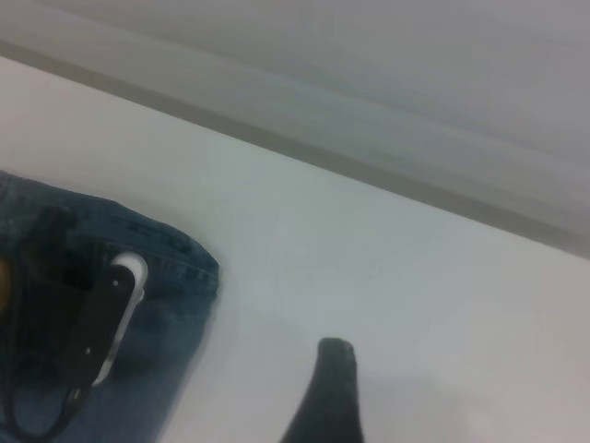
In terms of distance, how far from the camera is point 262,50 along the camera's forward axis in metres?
0.595

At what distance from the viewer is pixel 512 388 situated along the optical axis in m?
0.553

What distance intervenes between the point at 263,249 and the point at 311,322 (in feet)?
0.300

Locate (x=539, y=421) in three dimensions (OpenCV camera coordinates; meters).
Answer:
(0.240, 0.187, 0.543)

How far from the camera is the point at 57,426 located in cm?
49.5

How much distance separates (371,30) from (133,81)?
322mm

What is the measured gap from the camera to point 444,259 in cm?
59.6

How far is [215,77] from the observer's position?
2.174 ft

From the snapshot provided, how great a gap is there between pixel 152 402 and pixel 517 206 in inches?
18.26

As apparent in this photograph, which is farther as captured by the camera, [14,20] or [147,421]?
[14,20]

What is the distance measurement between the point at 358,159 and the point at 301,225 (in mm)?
151

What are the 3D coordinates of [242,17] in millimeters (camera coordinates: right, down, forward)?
(-46, -205, 556)

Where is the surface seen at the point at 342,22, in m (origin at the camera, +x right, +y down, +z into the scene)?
(0.049, -0.187, 0.518)

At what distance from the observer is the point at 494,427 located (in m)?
0.539

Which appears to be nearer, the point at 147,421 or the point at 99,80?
the point at 147,421

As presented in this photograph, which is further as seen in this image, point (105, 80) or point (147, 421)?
point (105, 80)

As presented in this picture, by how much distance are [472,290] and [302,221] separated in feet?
0.624

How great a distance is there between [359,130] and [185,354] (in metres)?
0.322

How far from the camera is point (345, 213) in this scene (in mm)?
609

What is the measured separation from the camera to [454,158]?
2.139ft

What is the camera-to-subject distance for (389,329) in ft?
1.862
